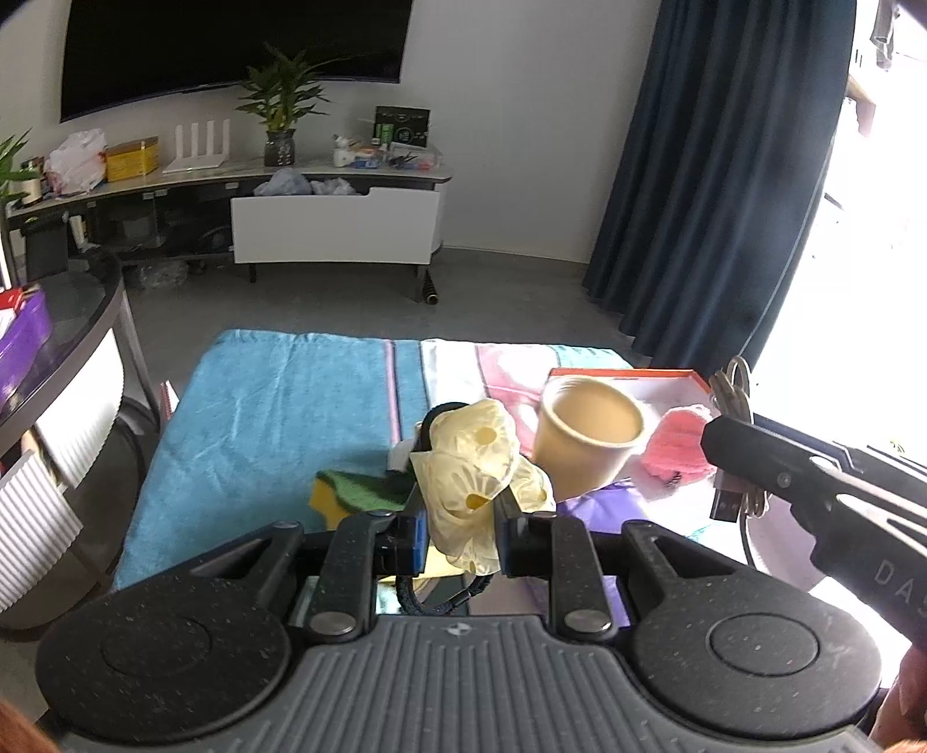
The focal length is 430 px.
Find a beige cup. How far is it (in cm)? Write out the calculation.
Pixel: (574, 456)
Edge pixels: (536, 433), (633, 447)
Size in the image = √((633 - 536)² + (447 - 433)²) = 98 px
Physical size ≈ 7.3 cm
Depth = focal length · physical size / size in the image = 430 · 7.3 / 98 = 32.0 cm
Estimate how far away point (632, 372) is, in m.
0.487
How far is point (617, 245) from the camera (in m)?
1.505
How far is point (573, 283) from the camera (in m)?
1.749
